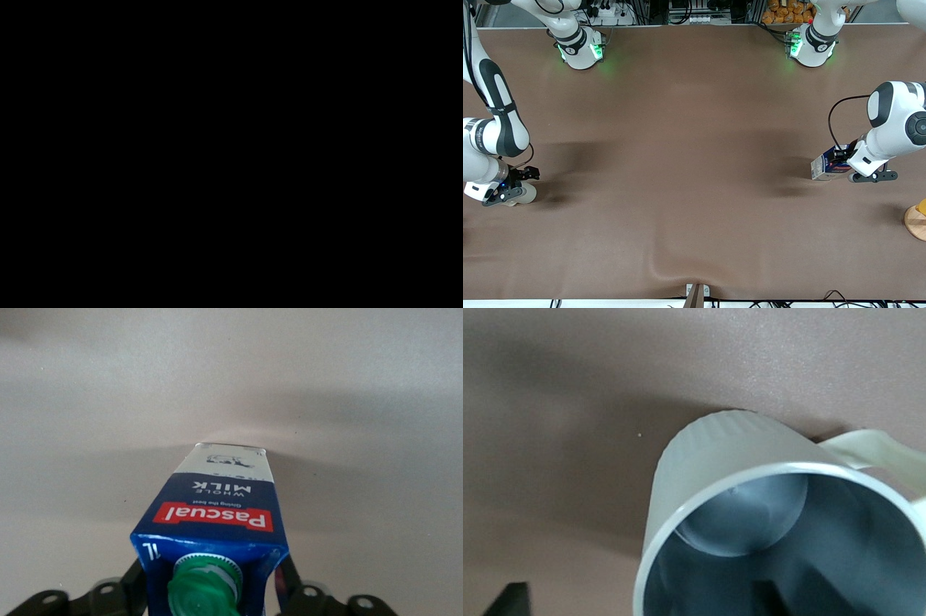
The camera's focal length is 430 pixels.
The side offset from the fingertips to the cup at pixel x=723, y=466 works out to 2.5 cm right.
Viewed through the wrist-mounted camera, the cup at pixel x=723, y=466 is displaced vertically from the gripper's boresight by 5.6 cm up.
